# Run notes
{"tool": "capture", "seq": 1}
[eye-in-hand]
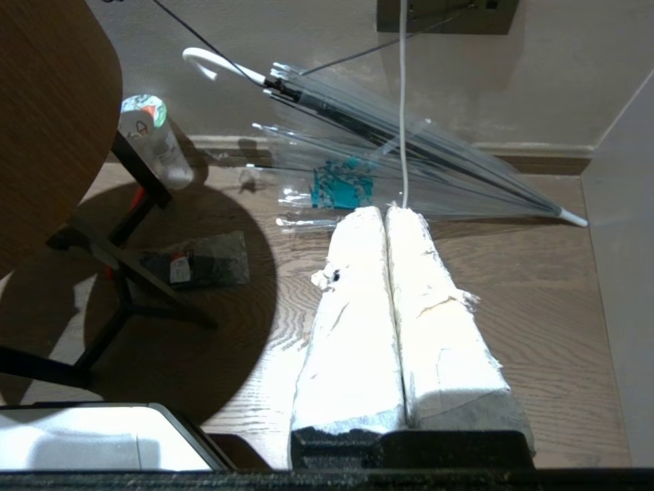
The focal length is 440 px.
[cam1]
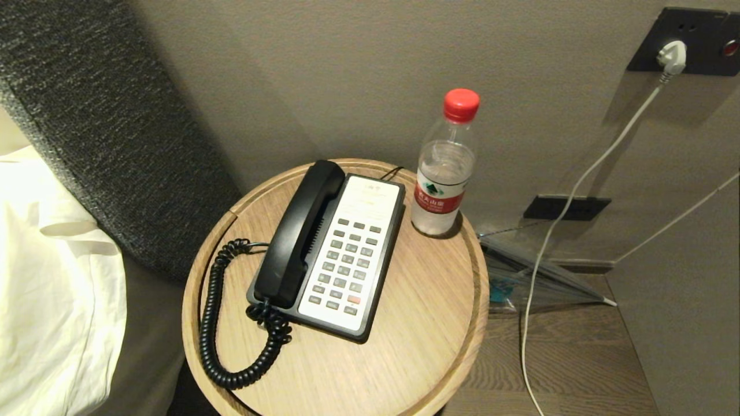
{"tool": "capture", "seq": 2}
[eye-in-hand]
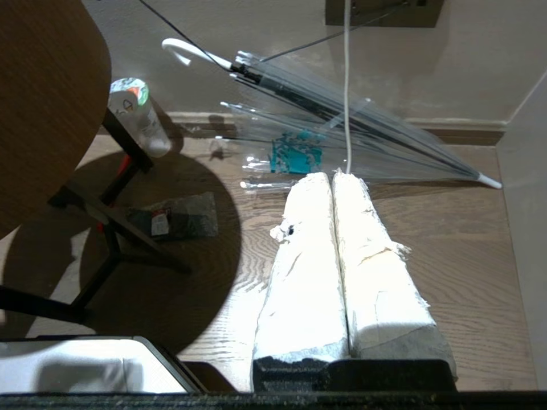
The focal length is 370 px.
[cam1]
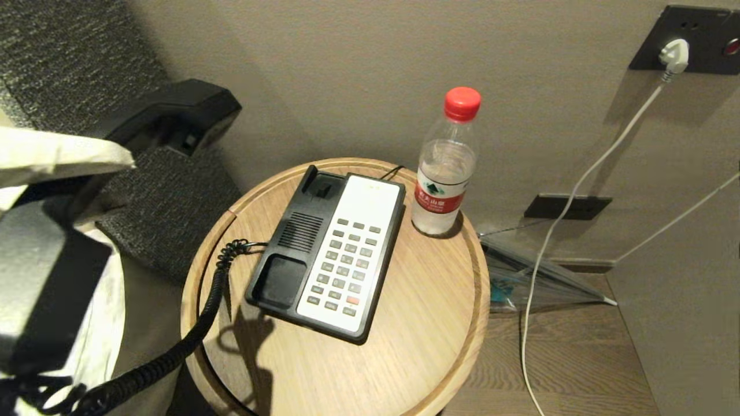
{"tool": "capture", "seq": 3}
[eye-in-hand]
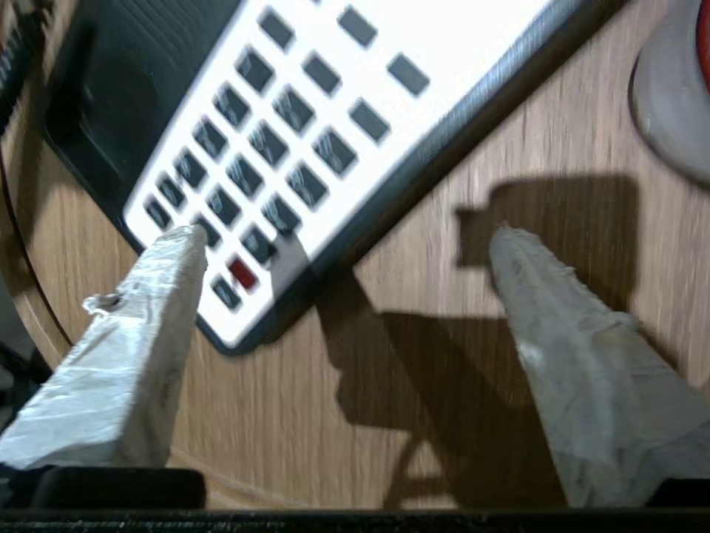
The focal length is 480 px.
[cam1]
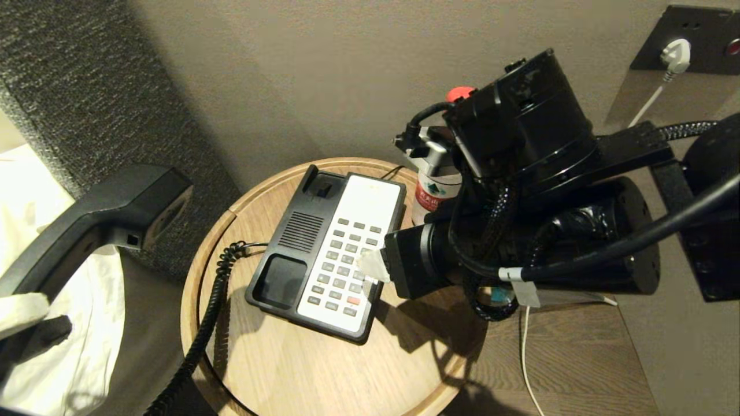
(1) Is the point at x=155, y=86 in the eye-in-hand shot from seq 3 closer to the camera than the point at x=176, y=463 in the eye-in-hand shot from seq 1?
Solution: yes
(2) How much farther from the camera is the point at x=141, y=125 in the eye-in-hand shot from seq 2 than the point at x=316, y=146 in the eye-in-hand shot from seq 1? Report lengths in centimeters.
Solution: 13.7
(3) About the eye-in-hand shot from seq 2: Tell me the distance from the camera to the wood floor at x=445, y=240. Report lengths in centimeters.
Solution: 75.2
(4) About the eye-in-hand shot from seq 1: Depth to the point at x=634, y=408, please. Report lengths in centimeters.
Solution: 63.3
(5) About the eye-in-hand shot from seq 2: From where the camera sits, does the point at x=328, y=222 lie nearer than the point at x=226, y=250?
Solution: yes
